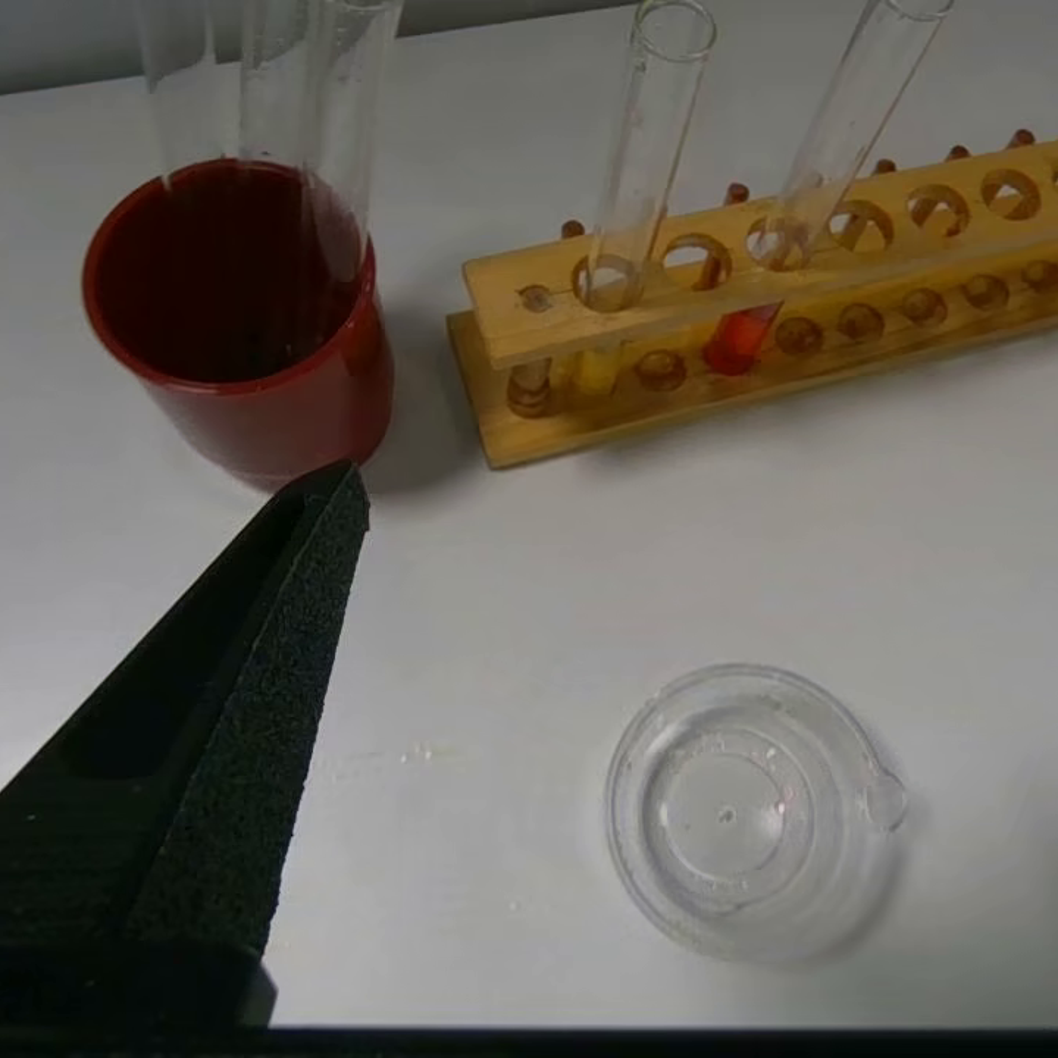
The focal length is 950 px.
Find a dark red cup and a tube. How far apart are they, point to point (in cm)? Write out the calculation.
Dark red cup: pixel (272, 391), depth ≈ 26.8 cm
Tube: pixel (892, 63), depth ≈ 23.1 cm
Offset across the image ≈ 18.3 cm
Depth offset = 26.8 − 23.1 = 3.7 cm
Straight-line distance = √(offset across the image² + depth offset²) = √(18.3² + 3.7²) = 18.7 cm
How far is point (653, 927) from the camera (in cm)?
31.4
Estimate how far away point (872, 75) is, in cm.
23.5
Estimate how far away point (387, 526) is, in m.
0.35
